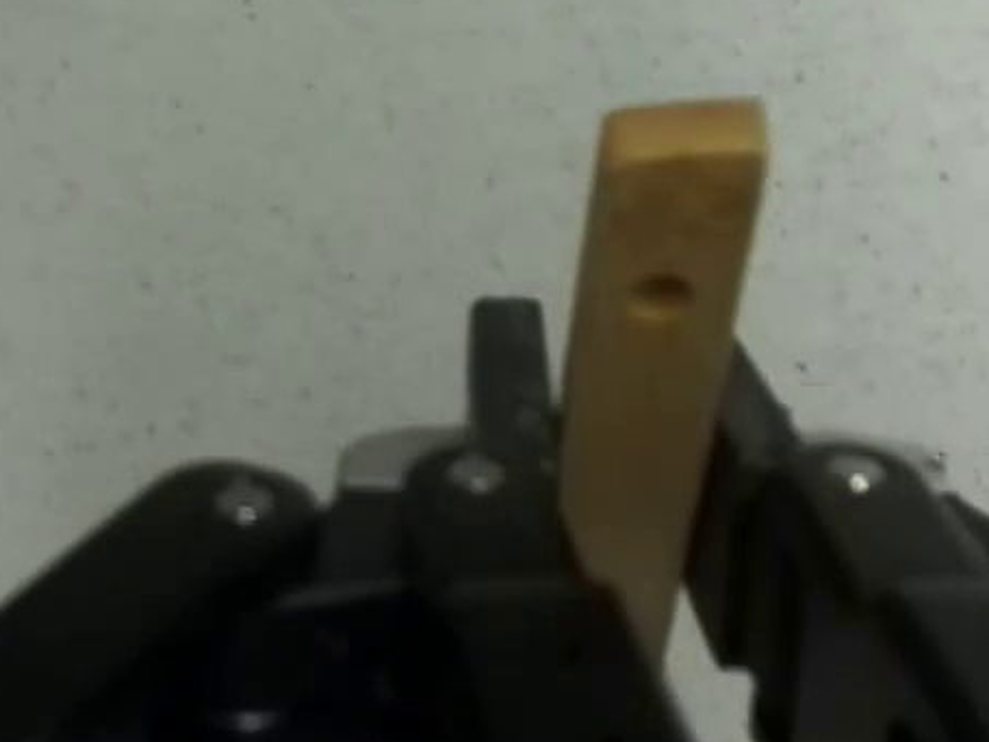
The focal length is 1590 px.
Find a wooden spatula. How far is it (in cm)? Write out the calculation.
Location: (649, 389)
Endpoints: (567, 360), (725, 386)
Size in the image = √((725 − 567)² + (386 − 360)²) = 160 px
Physical size ≈ 1.3 cm
Depth = focal length × physical size / size in the image = 1590 × 1.3 / 160 = 12.9 cm
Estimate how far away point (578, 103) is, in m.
0.334
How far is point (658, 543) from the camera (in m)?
0.139
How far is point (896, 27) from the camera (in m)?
0.312
